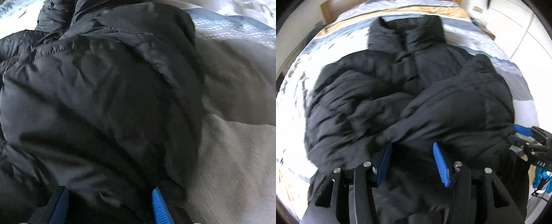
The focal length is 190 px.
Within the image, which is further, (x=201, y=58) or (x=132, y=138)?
(x=201, y=58)

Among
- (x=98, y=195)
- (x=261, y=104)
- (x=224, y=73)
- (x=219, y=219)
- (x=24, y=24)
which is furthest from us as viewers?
(x=24, y=24)

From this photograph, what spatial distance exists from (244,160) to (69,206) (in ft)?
0.501

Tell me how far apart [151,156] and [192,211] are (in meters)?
0.063

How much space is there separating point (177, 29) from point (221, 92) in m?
0.084

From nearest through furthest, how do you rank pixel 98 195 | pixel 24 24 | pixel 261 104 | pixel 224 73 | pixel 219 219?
1. pixel 98 195
2. pixel 219 219
3. pixel 261 104
4. pixel 224 73
5. pixel 24 24

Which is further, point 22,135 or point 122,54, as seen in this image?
point 122,54

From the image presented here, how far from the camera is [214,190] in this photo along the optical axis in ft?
0.473

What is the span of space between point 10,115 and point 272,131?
9.55 inches

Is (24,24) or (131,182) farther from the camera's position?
(24,24)

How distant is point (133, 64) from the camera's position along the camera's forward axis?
0.456ft

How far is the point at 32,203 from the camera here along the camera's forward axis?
0.105 metres

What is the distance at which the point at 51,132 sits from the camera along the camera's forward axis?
11.3 centimetres

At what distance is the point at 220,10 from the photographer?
333mm

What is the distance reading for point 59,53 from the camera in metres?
0.137

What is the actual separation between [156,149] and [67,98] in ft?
0.220

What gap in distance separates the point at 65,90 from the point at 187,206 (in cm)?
12.8

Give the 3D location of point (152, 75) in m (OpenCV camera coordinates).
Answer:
(0.011, -0.027, 0.140)

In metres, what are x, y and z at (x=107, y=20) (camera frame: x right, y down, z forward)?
(-0.028, -0.093, 0.177)

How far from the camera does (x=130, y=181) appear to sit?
4.56 inches

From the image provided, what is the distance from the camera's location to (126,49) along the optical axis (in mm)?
145

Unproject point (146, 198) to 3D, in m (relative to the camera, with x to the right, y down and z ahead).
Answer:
(0.007, 0.057, 0.119)

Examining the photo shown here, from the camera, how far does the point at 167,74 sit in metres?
0.141
